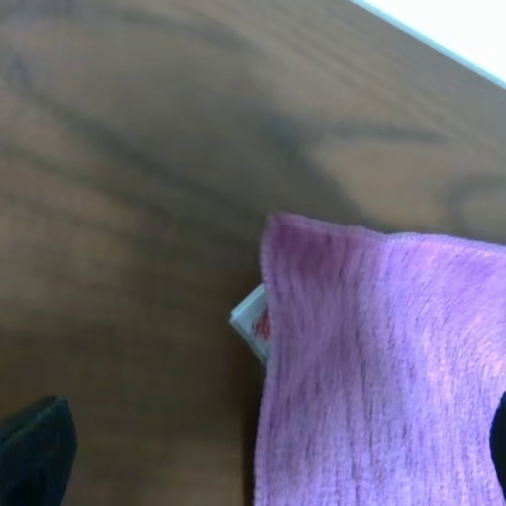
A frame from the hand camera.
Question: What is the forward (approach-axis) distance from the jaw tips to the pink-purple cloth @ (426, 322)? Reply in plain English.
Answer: Moving straight along its axis, the tool tip reaches the level of the pink-purple cloth @ (426, 322) after 8.4 centimeters.

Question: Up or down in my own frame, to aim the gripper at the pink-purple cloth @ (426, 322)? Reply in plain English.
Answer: For pointing at the pink-purple cloth @ (426, 322), the required vertical shift in the gripper's frame is down.

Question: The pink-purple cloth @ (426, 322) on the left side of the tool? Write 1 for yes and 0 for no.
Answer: 0

